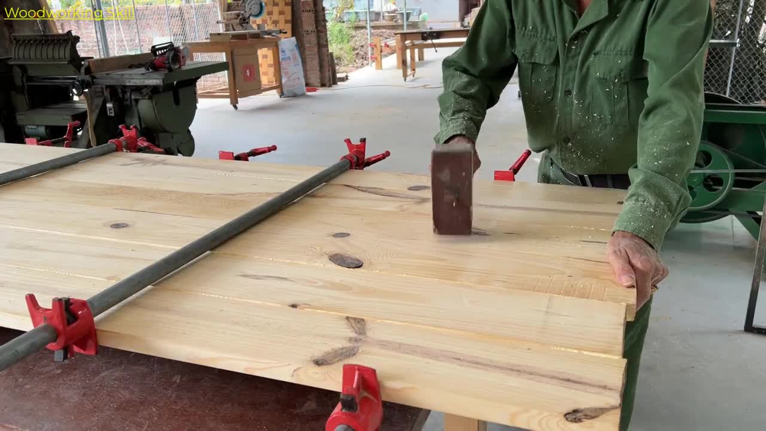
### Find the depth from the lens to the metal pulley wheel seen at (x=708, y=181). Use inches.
Roughly 117.7 inches.

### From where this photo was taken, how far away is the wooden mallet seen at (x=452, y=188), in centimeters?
It's 148.5 centimeters away.

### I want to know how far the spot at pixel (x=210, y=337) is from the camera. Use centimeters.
It's roughly 119.9 centimeters from the lens.

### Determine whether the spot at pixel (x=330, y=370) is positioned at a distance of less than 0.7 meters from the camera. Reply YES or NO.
NO

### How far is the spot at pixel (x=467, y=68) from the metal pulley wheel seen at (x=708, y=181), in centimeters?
Best guess: 149.7 centimeters.

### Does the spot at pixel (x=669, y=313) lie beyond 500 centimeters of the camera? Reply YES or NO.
NO

